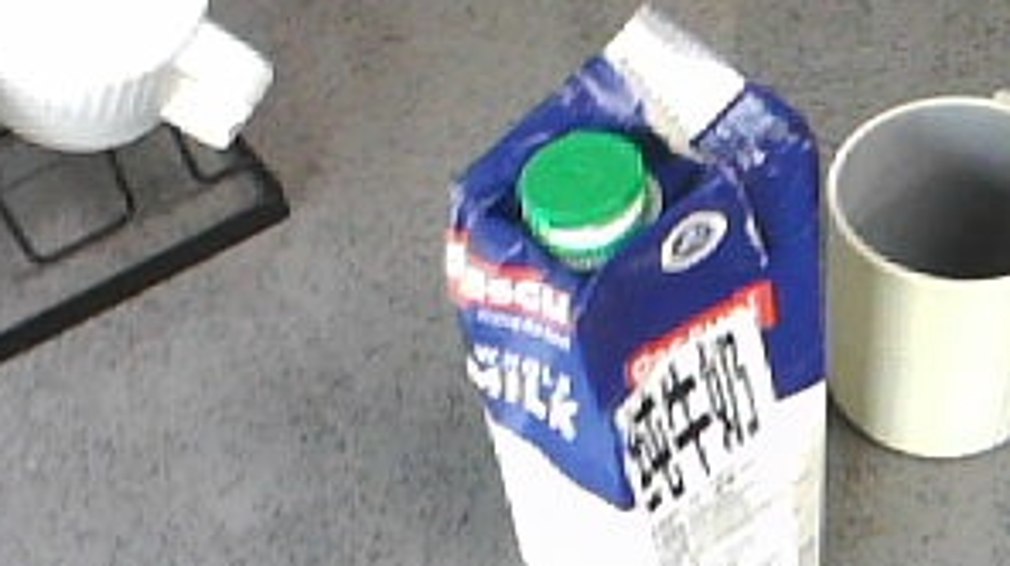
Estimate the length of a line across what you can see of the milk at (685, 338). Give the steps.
Actual size ~ 9.8 cm
Endpoints: (463, 344), (828, 335)
Size in the image = sqrt((828 - 463)**2 + (344 - 335)**2) = 365 px
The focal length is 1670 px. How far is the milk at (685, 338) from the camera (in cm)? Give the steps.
Distance from the camera = focal length * actual size / size in the image = 1670 * 9.8 / 365 = 44.8 cm
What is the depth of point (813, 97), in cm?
69.8
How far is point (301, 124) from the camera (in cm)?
70.1
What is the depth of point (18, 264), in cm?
65.2
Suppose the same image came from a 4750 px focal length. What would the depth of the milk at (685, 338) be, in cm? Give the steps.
Distance from the camera = focal length * actual size / size in the image = 4750 * 9.8 / 365 = 127.5 cm
